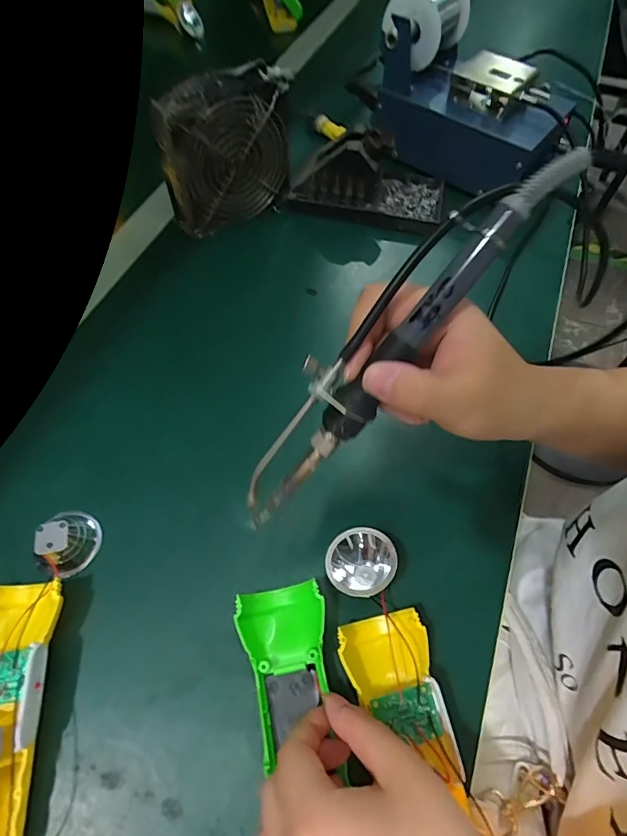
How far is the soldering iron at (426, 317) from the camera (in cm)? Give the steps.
Edges: (588, 148), (249, 489)
True span parallel to the image plane ≈ 21.5 cm
Span in the image = √((588 − 249)² + (489 − 148)²) = 481 px
Focal length ≈ 460 px
Depth = focal length × true span / span in the image = 460 × 21.5 / 481 = 20.6 cm
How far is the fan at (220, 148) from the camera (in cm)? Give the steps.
Edges: (211, 71), (211, 234)
True span parallel to the image plane ≈ 15.7 cm
Span in the image = 234 − 71 = 163 px
Depth = focal length × true span / span in the image = 460 × 15.7 / 163 = 44.3 cm
